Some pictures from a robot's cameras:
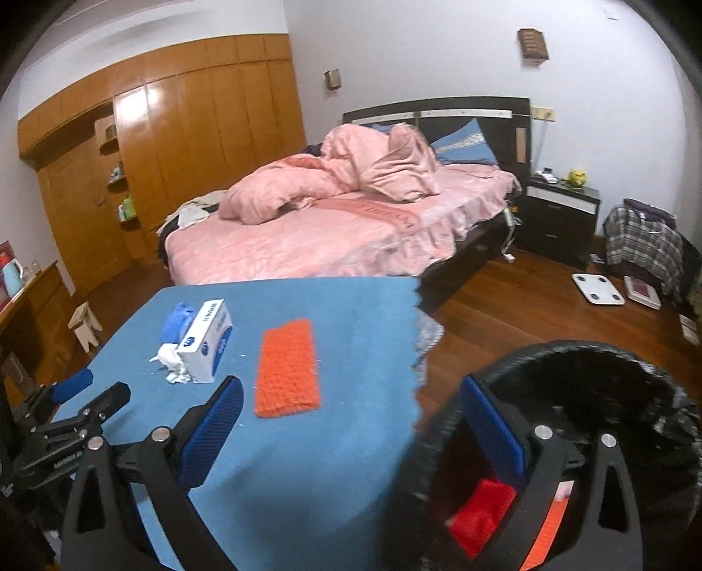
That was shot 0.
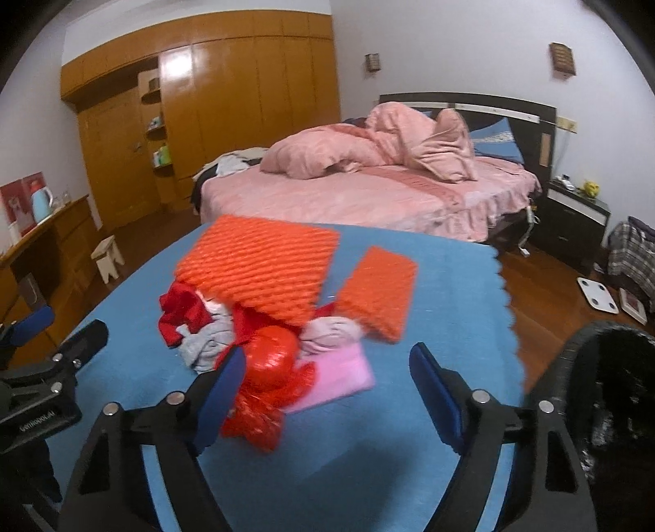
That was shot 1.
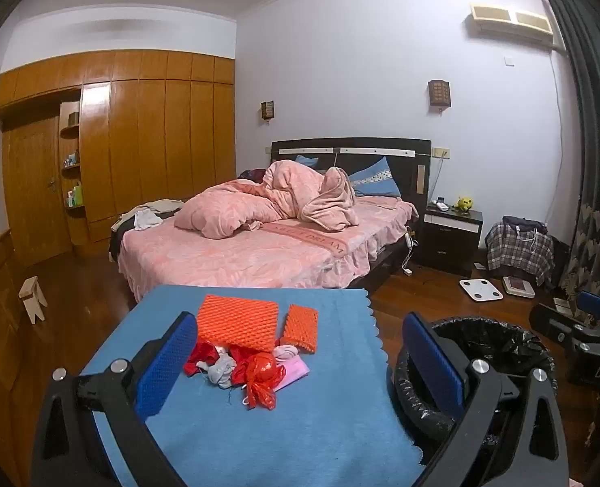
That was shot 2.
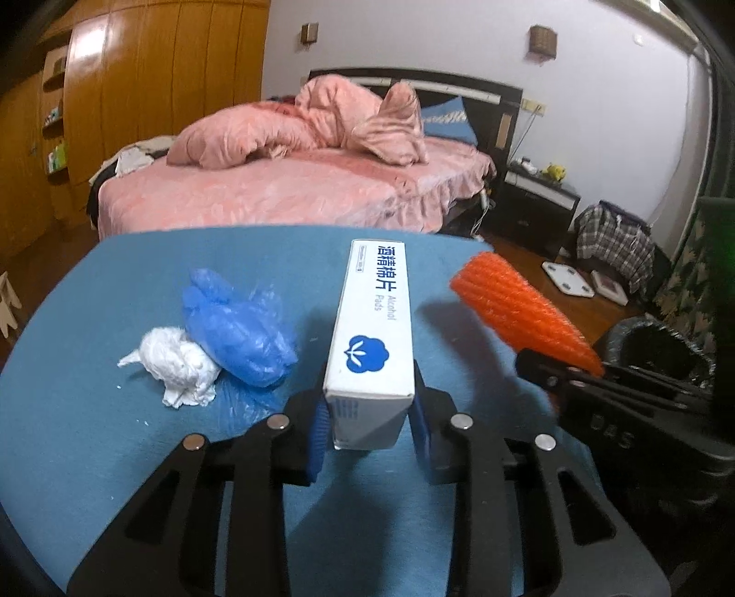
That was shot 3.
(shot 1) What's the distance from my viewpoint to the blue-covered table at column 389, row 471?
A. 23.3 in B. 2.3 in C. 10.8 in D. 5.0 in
D.
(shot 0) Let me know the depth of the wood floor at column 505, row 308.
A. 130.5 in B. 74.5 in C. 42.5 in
C.
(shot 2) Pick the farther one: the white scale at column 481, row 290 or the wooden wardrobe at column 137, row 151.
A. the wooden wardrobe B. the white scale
A.
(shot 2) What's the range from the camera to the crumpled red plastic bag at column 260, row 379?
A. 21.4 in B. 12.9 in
B.
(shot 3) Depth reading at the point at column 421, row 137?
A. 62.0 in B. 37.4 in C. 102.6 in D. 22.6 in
B.
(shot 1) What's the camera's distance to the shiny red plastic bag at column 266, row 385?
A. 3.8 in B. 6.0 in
B.
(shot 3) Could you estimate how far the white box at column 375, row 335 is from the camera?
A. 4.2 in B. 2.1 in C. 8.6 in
A.
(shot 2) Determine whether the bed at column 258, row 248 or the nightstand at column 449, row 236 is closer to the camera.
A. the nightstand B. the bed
B.
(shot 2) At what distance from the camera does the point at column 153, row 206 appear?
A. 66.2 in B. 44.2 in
A.
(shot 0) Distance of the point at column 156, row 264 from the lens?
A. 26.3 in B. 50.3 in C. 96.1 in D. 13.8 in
C.
